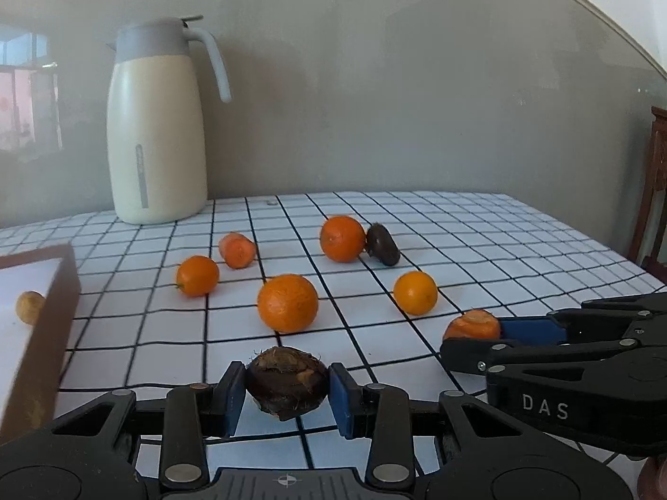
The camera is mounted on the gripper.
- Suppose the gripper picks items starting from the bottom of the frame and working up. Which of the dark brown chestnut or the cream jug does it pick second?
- the cream jug
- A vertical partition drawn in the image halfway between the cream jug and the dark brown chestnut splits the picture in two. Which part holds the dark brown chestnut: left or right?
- right
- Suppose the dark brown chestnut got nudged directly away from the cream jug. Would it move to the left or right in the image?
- right
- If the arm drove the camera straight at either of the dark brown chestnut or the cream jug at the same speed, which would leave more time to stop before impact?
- the cream jug
